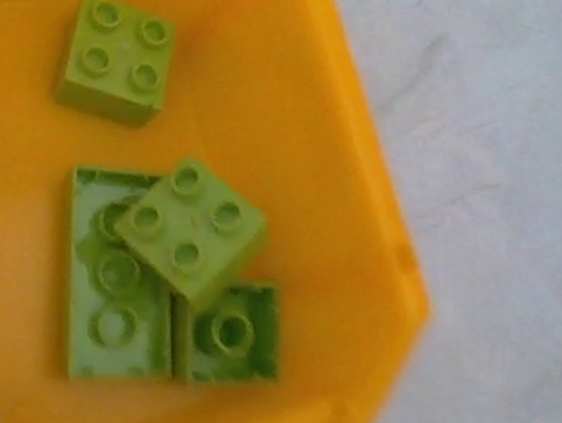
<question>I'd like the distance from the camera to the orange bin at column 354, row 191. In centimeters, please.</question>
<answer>18.8 centimeters</answer>
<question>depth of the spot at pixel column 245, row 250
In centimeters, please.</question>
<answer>20.3 centimeters</answer>
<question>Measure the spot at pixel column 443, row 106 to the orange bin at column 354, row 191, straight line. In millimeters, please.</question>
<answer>143 millimeters</answer>
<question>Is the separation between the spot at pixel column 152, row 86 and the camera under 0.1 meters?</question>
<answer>no</answer>
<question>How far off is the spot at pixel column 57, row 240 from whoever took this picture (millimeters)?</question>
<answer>212 millimeters</answer>
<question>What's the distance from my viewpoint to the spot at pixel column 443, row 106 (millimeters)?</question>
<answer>315 millimeters</answer>
